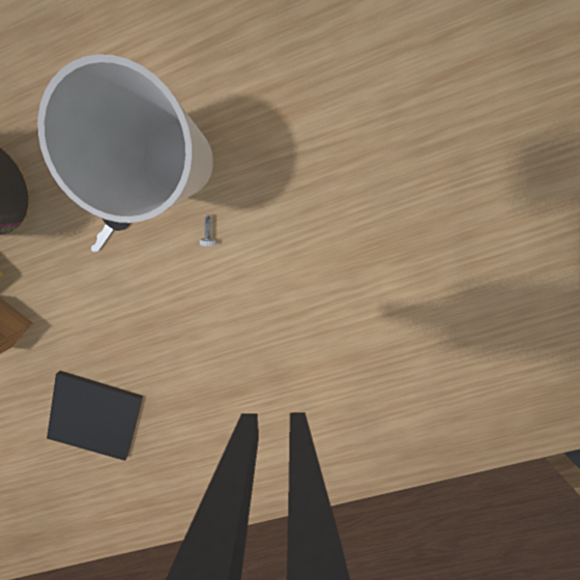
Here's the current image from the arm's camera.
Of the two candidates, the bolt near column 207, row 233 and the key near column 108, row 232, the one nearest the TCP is the bolt.
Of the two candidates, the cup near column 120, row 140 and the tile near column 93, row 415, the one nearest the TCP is the cup.
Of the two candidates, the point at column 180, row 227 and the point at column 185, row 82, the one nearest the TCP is the point at column 180, row 227.
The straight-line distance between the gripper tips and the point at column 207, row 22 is 25.2 cm.
